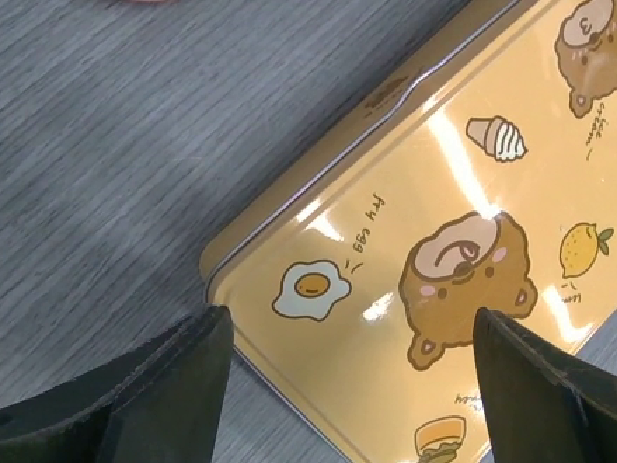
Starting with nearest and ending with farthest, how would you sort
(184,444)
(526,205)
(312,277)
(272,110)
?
(184,444) < (312,277) < (526,205) < (272,110)

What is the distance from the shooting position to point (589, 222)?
0.628 ft

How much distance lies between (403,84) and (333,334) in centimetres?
9.4

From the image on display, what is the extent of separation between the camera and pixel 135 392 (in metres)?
0.089

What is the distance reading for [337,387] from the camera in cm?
16.9

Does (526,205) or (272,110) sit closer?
(526,205)

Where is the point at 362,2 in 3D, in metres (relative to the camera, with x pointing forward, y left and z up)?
(0.217, -0.021, 0.090)

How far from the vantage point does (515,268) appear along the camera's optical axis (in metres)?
0.183

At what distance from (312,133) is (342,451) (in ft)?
0.379

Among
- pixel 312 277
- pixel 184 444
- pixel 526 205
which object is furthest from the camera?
pixel 526 205

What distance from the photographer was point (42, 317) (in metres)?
0.187

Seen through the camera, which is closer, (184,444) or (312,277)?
(184,444)

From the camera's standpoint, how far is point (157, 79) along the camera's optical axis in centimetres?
19.3

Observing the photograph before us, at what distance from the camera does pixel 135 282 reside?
19.6 cm

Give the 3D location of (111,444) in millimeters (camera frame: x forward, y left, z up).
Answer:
(79, 28, -30)

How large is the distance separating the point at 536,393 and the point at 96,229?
0.491 feet

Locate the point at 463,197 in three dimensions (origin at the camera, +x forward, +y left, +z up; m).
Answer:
(0.173, -0.050, 0.011)

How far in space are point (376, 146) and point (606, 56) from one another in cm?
9.3

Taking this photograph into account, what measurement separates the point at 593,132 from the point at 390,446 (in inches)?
5.11

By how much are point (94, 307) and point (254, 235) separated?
66mm

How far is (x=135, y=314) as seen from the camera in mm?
197

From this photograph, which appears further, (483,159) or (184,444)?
(483,159)

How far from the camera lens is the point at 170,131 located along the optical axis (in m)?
0.196
